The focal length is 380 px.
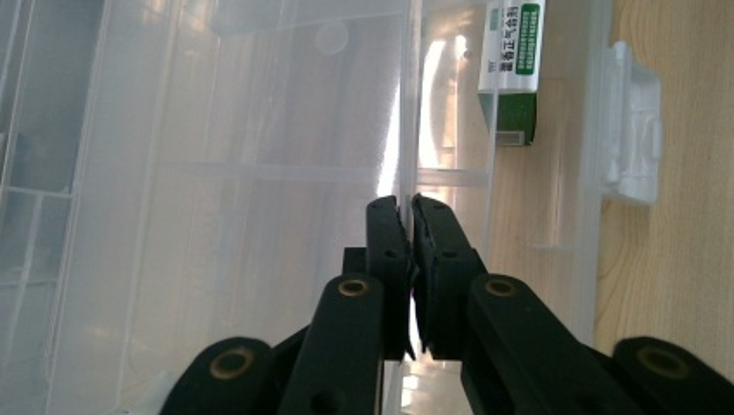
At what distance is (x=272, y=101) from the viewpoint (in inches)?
8.41

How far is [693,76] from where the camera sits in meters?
0.233

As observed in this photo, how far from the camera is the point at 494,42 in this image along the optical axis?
183 mm

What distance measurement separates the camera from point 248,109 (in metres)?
0.219

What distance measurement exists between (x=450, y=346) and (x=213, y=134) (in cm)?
19.7

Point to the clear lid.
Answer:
[260, 173]

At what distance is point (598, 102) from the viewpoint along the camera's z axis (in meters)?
0.164

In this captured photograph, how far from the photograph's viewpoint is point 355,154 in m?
0.192

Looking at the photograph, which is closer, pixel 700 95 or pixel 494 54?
pixel 494 54

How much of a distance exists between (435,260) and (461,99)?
225 mm

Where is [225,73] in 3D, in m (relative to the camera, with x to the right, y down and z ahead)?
(-0.086, -0.081, 0.227)

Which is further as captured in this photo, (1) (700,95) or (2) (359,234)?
(1) (700,95)

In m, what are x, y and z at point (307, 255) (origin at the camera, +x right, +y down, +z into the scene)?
(-0.032, 0.026, 0.200)

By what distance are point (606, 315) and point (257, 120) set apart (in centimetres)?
24.6

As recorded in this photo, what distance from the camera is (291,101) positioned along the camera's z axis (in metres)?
0.209

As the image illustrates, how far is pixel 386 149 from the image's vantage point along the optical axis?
0.609 feet

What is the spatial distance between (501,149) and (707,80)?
0.412ft

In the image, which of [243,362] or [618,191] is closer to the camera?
[243,362]
